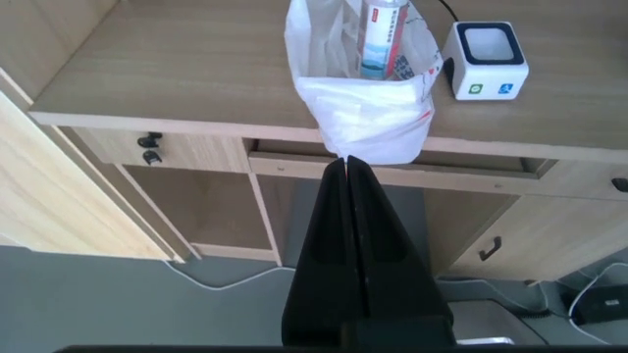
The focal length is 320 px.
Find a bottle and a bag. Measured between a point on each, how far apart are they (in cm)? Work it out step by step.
Bottle: at (385, 47), depth ≈ 38.4 cm
Bag: at (374, 114), depth ≈ 36.3 cm
Gap across the image ≈ 8.7 cm
Depth gap = 38.4 - 36.3 = 2.1 cm
Straight-line distance = √(gap across the image² + depth gap²) = √(8.7² + 2.1²) = 8.9 cm
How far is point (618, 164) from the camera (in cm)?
46.5
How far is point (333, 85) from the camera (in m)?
0.37
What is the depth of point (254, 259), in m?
1.01
